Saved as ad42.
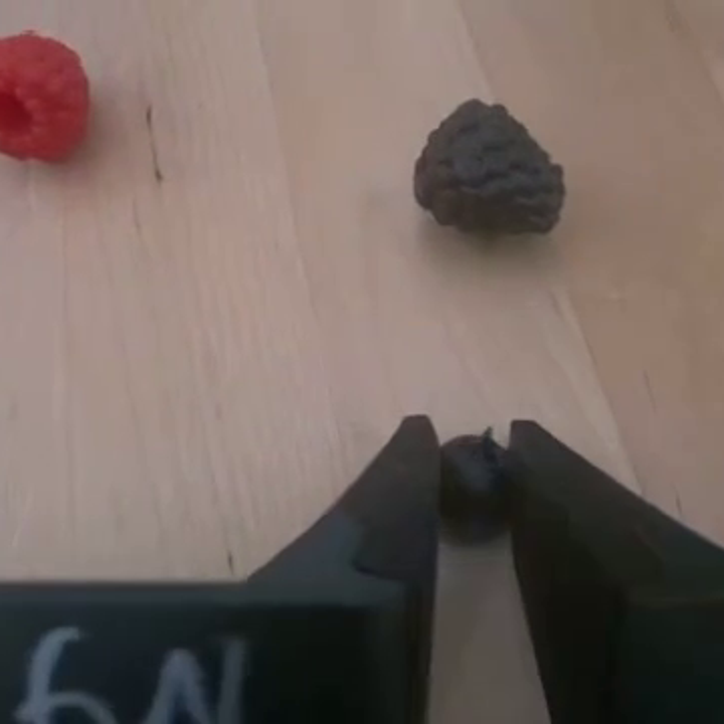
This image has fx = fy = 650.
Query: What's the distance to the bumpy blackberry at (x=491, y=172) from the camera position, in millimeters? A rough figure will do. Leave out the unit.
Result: 106
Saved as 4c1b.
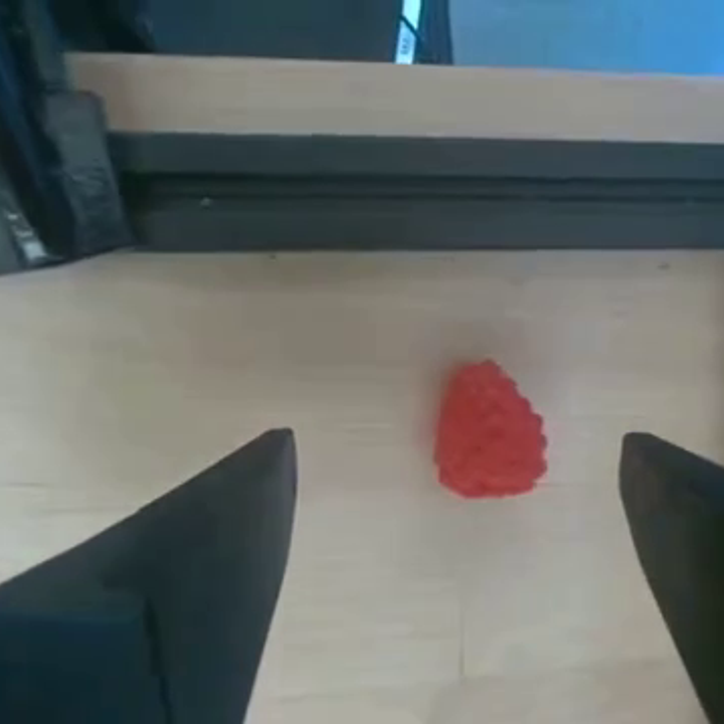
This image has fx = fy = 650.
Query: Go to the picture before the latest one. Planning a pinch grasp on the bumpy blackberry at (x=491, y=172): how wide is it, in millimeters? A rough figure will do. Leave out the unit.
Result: 24
